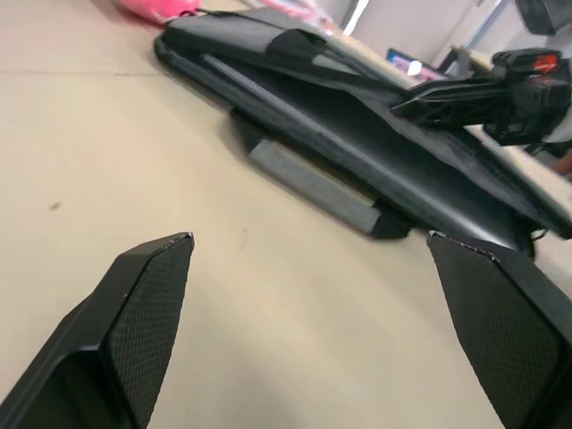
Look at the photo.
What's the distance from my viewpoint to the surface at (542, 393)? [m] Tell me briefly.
Looks like 0.059 meters.

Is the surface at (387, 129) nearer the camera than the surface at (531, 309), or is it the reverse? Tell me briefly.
The surface at (531, 309), by the look of it.

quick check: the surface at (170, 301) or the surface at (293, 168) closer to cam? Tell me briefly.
Looks like the surface at (170, 301).

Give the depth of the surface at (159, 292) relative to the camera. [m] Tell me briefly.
Approximately 0.077 meters.

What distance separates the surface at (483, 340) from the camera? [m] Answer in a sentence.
I'd estimate 0.075 meters.

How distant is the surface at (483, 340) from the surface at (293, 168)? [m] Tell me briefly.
Roughly 0.169 meters in a straight line.

